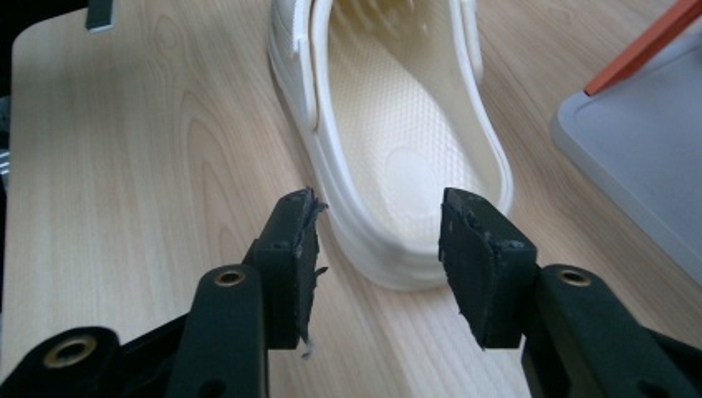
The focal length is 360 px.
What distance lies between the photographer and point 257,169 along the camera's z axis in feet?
0.742

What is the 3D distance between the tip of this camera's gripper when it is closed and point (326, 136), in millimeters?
67

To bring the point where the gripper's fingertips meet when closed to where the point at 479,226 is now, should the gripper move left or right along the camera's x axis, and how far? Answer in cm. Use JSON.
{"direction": "right", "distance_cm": 2.0}

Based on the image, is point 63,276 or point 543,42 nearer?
point 63,276

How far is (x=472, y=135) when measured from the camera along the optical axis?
0.562 feet

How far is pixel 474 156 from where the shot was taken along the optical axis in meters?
0.172

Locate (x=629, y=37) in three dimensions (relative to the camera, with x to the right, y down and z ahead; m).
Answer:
(0.200, -0.115, 0.255)

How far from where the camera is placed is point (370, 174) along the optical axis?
18.4cm

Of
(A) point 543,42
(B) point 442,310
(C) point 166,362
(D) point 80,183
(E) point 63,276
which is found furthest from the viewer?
(A) point 543,42

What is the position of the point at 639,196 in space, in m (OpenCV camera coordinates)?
(0.153, -0.001, 0.188)

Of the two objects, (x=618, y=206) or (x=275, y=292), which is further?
(x=618, y=206)

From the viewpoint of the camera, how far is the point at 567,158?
215mm

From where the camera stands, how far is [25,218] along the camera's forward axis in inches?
8.78

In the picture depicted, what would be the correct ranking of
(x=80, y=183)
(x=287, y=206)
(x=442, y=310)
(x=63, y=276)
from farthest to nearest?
(x=80, y=183), (x=63, y=276), (x=442, y=310), (x=287, y=206)

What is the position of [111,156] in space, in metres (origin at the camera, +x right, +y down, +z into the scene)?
(-0.160, -0.028, 0.240)

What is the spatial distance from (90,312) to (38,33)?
0.859ft

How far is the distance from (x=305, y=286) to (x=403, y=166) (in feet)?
0.377

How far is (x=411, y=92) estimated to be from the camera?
20.5 centimetres

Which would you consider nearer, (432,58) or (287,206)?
(287,206)

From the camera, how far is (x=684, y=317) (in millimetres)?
171

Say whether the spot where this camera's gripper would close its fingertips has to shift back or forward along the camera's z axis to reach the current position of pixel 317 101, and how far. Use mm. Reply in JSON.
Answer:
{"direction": "forward", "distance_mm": 55}

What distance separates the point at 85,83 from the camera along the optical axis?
273 mm

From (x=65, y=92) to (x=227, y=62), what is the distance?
0.125 m

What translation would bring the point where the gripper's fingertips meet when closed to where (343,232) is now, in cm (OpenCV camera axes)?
(-1.2, 1.0, 5.8)

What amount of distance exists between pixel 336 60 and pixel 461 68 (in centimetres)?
8.7
